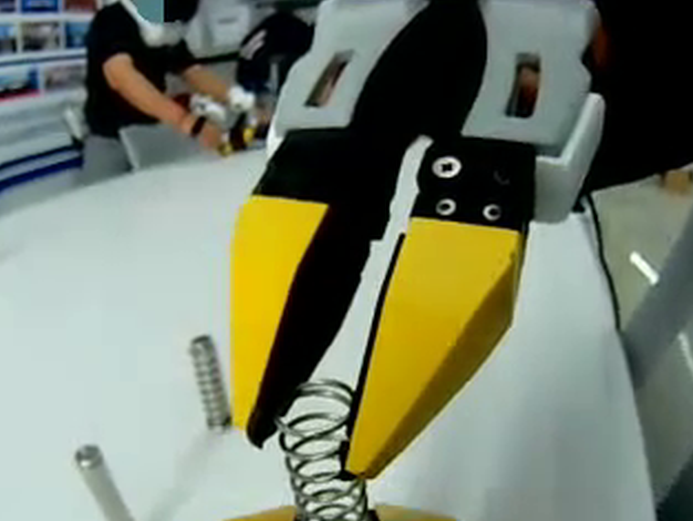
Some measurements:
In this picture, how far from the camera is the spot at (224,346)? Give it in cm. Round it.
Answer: Around 34 cm
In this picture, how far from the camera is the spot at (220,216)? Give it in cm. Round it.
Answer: Around 71 cm
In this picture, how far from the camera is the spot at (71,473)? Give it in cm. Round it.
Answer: Around 21 cm
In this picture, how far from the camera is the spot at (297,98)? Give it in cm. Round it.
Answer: Around 12 cm
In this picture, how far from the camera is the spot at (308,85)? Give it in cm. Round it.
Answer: Around 12 cm
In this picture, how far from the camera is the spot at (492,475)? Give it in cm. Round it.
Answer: Around 21 cm
